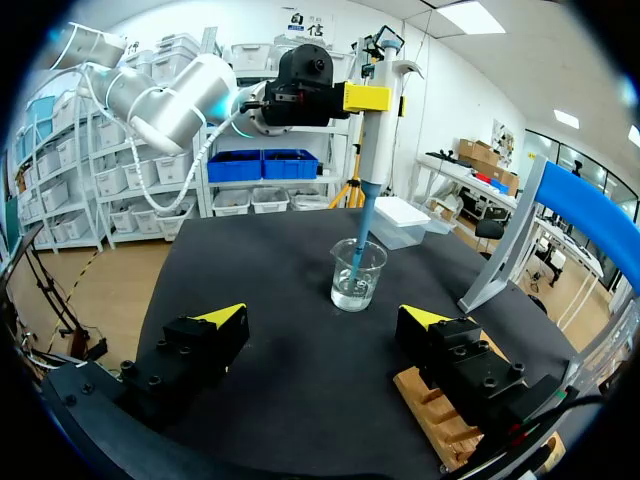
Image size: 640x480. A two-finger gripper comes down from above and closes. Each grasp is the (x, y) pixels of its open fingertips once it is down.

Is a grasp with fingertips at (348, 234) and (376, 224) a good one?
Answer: Yes

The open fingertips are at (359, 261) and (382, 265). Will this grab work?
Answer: No

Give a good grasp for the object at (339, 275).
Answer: [[350, 222], [379, 229]]

